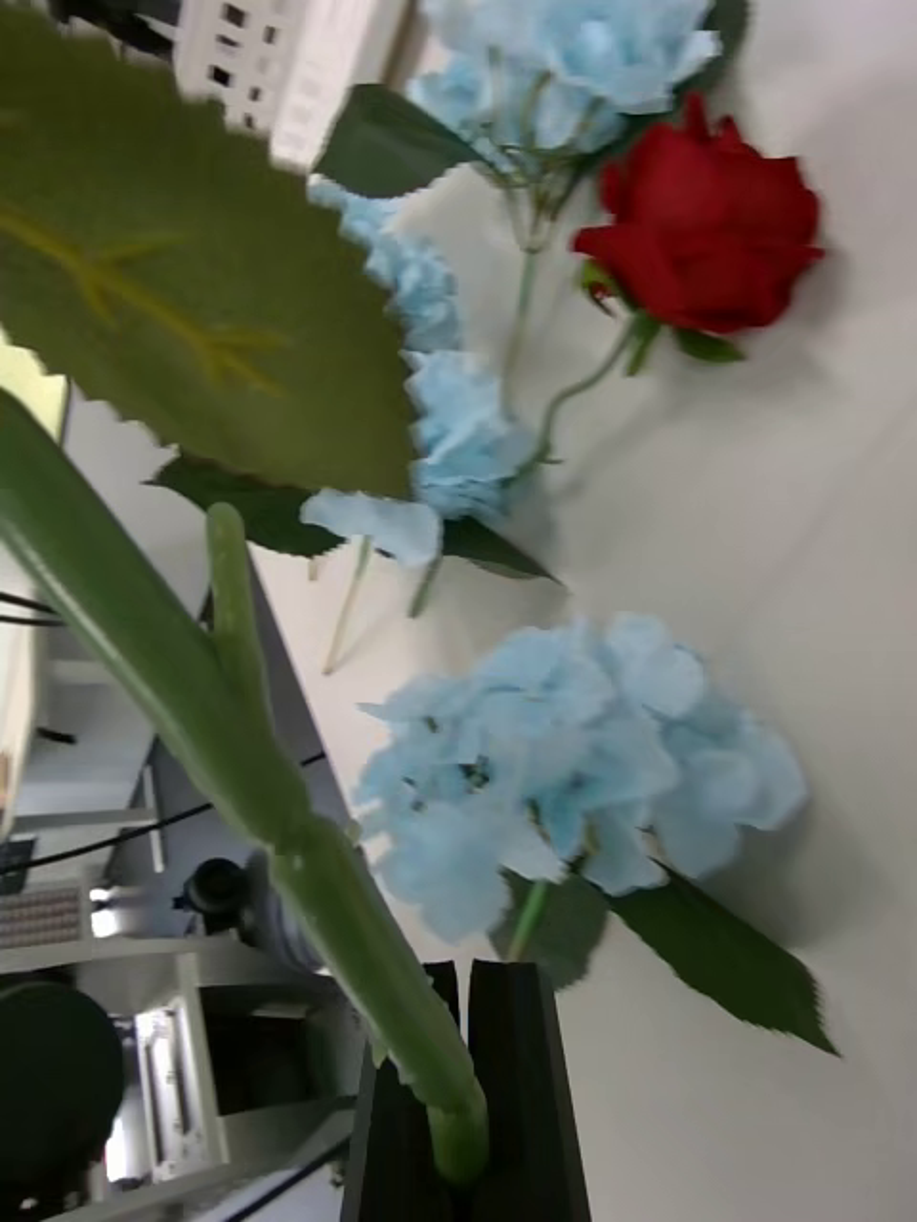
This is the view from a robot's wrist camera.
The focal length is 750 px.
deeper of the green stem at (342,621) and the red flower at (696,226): the green stem
